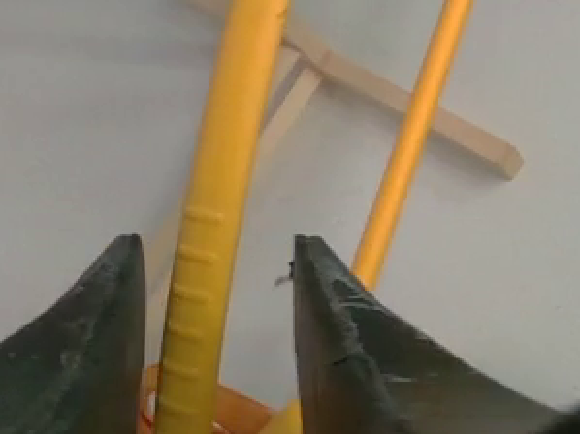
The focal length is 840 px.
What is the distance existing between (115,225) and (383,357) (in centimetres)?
47.6

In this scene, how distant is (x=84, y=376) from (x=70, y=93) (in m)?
0.552

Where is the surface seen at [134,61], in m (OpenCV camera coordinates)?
(-0.112, -0.112, 0.586)

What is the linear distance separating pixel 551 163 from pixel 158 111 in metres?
0.262

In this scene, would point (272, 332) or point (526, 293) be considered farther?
point (272, 332)

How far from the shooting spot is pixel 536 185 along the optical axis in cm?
43.2

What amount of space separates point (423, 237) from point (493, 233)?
0.036 m

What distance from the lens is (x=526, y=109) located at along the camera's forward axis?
445mm

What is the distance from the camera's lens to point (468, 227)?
44.1 cm

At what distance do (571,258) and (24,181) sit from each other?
38.4 centimetres

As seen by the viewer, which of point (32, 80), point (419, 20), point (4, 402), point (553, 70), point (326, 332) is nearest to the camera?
point (4, 402)

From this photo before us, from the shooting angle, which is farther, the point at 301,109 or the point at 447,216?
the point at 301,109

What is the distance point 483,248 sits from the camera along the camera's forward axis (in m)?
0.435

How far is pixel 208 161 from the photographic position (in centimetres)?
12.5

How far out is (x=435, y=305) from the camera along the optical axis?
43.8 centimetres

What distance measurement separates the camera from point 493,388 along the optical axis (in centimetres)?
8.5

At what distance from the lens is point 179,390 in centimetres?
12.7

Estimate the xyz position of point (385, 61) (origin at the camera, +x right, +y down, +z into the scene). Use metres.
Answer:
(0.055, -0.093, 0.492)

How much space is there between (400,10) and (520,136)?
0.367 feet

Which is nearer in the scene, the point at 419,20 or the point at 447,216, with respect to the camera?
the point at 447,216

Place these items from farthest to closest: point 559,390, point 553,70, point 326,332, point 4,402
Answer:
point 553,70, point 559,390, point 326,332, point 4,402

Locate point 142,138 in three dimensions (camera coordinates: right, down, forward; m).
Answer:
(-0.101, -0.054, 0.562)

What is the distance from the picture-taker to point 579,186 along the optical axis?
42.2cm
